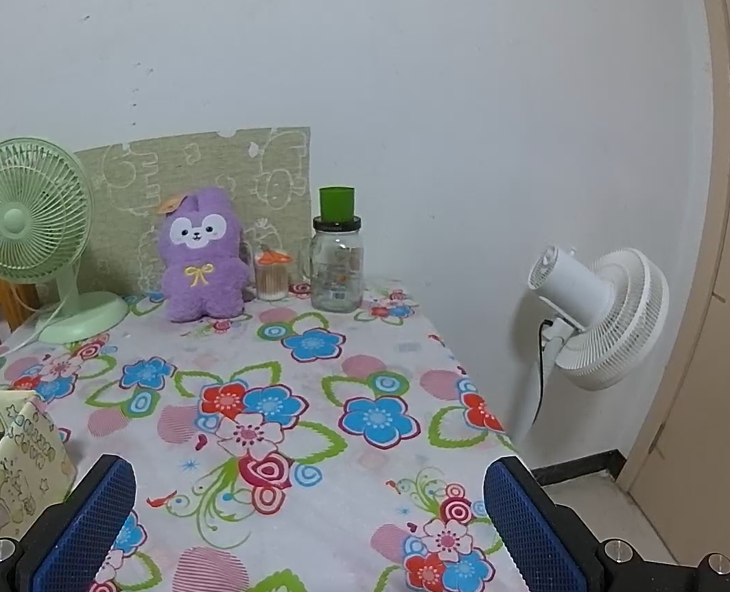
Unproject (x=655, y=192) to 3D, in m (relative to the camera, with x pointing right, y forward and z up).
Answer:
(0.729, 0.849, 0.274)

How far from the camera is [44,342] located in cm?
52.2

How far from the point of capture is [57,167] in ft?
1.404

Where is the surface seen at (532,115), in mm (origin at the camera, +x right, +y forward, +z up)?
(338, 736, 359)

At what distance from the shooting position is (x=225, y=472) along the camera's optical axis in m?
0.327

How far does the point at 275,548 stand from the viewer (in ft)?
0.856

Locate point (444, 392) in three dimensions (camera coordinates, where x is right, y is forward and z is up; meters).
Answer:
(0.091, 0.462, -0.107)

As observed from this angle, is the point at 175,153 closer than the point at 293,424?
No

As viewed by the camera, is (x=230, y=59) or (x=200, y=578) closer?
(x=200, y=578)

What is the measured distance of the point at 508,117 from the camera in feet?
2.397

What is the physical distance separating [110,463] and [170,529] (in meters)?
0.238

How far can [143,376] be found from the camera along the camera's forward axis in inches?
18.09

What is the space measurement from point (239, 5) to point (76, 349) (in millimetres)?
616

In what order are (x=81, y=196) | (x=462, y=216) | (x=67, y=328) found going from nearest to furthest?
(x=81, y=196) < (x=67, y=328) < (x=462, y=216)

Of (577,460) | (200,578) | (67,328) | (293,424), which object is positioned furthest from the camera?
(577,460)

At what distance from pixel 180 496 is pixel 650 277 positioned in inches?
30.06

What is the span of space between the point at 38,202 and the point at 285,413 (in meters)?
0.423

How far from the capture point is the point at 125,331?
1.863 ft

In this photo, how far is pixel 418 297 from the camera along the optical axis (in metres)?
0.830

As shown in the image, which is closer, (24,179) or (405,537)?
(405,537)

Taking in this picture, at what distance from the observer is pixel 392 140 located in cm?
71.2

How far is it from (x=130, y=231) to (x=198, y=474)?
1.714ft

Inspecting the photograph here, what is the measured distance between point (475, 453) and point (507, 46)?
28.20 inches
